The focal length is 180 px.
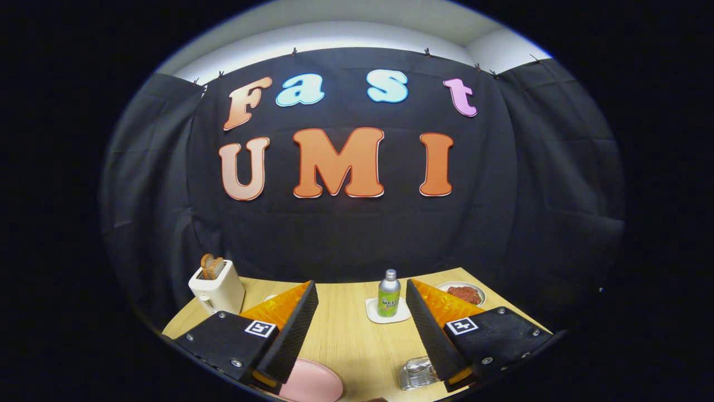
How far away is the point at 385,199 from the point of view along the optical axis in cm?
75.4

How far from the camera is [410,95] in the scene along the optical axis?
65.6 cm

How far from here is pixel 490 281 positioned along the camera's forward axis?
845 mm

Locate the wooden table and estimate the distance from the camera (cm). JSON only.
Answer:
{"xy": [346, 340], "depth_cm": 37.1}

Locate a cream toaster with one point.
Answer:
[216, 290]

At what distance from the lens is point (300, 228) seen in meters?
0.768

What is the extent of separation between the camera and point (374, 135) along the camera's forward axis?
68.8 cm

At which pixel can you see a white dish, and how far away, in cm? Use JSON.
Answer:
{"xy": [448, 285], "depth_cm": 57.9}

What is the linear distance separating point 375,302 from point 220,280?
0.512 metres

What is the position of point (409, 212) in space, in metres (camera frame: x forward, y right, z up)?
(0.772, 0.207, -0.020)

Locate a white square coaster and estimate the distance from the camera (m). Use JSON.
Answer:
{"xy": [403, 314], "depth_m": 0.474}

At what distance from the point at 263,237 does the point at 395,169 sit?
2.307 feet

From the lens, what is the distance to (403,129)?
691 mm

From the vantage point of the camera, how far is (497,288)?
0.785 m

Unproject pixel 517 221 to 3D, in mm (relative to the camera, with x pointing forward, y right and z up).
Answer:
(731, 854, -85)

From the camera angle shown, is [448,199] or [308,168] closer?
[308,168]

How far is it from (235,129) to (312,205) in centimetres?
59.8

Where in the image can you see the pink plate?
(312, 382)

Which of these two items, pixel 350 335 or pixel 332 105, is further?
pixel 332 105

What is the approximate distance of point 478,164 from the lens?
0.735 m

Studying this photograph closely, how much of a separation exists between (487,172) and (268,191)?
1.046 meters
